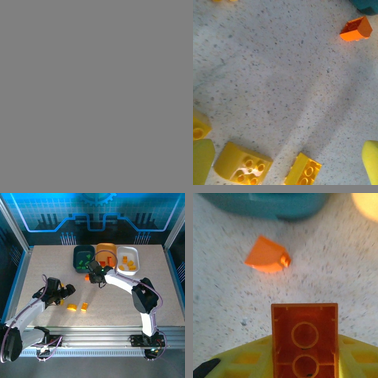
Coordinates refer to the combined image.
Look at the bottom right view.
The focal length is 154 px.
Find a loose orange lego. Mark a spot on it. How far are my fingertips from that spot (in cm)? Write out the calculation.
Where the fingertips would meet: at (305, 342), depth ≈ 9.3 cm
Loose orange lego: at (268, 260), depth ≈ 14.3 cm
Forward = object depth − fingertip depth = 14.3 − 9.3 = 5.0 cm
Right of the fingertips ≈ -3.4 cm
Down from the fingertips ≈ -5.8 cm
Distance = √(forward² + right² + down²) = √(5.0² + (-3.4)² + (-5.8)²) = 8.4 cm
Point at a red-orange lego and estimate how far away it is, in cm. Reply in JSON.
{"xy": [304, 325], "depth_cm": 7.8}
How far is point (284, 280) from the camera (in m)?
0.173
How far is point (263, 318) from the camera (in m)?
0.171
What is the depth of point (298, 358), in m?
0.071
